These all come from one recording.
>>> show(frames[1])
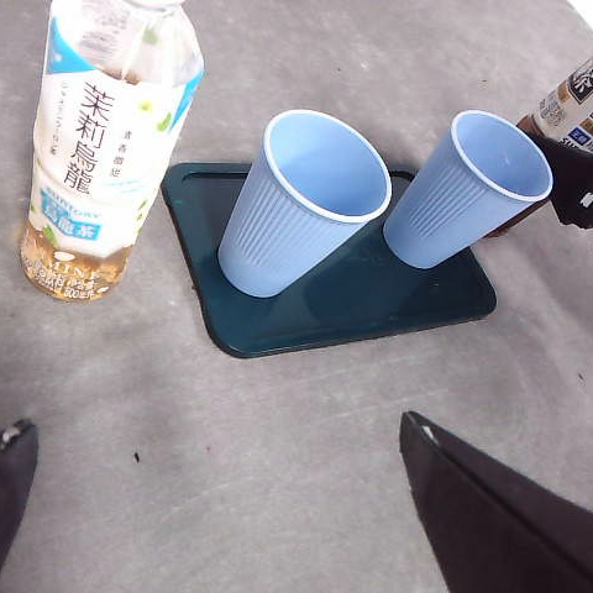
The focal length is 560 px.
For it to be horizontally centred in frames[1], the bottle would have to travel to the right.
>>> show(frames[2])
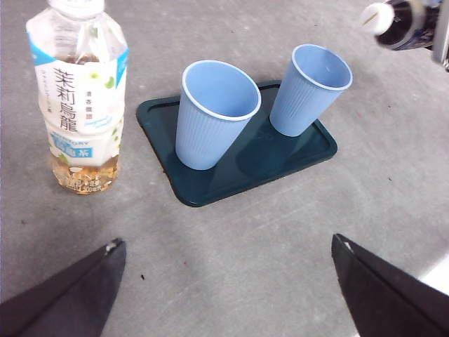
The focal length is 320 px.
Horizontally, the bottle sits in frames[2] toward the left.
